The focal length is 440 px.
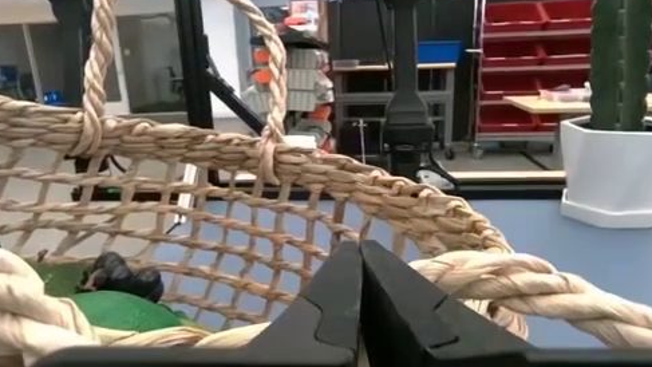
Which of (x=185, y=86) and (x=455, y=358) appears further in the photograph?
(x=185, y=86)

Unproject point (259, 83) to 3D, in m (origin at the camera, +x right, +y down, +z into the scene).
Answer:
(-0.446, -0.661, 2.851)

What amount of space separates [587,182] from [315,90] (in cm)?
239.9

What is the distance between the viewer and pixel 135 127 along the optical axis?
276 mm

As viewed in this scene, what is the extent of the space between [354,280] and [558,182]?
0.80 metres

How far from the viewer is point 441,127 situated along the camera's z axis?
187.60 inches

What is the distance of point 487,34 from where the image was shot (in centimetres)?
449.4

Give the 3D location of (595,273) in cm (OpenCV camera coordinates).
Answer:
(30.3, 10.2, 49.3)

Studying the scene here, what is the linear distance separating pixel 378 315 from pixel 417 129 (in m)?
0.67

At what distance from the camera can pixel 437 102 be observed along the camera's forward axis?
4.71 meters

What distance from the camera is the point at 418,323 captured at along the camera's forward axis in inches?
2.52

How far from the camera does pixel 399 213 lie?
0.757 feet

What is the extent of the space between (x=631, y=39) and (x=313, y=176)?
1.739ft

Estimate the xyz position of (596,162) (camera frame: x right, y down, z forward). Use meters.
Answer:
(0.370, -0.029, 0.599)

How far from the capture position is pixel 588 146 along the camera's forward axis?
0.60 meters

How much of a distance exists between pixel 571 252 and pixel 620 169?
141 millimetres

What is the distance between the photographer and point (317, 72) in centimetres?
291.9

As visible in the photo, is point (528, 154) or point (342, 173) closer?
point (342, 173)

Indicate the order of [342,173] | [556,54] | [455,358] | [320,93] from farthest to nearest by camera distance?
[556,54]
[320,93]
[342,173]
[455,358]

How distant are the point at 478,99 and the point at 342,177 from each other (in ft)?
15.42

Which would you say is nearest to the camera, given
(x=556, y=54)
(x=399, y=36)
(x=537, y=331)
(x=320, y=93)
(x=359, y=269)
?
(x=359, y=269)

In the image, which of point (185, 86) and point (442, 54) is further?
point (442, 54)

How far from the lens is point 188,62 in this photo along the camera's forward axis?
0.73 m
